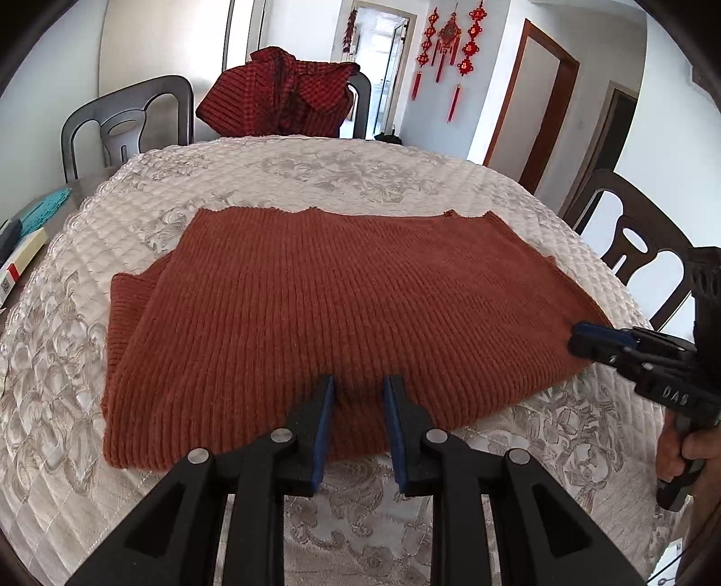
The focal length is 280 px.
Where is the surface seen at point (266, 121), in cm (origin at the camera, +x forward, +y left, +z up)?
(54.0, 21.9, 46.1)

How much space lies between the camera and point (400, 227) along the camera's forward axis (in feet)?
0.715

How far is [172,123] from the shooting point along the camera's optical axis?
57.7cm

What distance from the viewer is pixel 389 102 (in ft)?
8.234

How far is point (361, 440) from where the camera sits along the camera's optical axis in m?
0.102

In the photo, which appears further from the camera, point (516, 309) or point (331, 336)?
point (516, 309)

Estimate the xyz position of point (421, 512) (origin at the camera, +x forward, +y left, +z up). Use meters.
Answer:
(0.092, -0.027, -0.085)

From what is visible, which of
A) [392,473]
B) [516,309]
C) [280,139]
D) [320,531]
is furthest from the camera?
[280,139]

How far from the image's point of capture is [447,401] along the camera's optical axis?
115 millimetres

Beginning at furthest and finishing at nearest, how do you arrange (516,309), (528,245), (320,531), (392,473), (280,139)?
(280,139) > (528,245) > (516,309) > (392,473) > (320,531)

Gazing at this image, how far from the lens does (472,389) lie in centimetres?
11.8

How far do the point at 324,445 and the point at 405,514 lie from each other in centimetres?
5.3

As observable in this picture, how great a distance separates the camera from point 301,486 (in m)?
0.063

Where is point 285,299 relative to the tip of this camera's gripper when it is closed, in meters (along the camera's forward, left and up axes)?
(0.006, 0.035, 0.040)

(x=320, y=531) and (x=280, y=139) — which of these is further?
(x=280, y=139)

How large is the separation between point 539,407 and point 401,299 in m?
0.109

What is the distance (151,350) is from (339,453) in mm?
94

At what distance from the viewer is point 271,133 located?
56.3 cm

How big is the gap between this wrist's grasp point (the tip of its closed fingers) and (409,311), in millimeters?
46

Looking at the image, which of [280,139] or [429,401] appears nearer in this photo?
[429,401]

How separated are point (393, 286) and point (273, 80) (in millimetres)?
675

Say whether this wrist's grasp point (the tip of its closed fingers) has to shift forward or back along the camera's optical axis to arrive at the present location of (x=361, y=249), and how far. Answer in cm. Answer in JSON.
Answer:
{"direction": "forward", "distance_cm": 5.1}

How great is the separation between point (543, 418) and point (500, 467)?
0.319ft

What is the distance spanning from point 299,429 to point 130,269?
0.603ft

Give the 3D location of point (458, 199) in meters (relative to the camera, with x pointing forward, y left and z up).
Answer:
(0.321, -0.131, 0.141)

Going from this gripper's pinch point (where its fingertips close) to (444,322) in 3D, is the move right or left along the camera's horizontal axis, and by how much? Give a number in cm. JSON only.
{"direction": "right", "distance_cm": 4.7}

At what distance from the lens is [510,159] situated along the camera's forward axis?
198.6cm
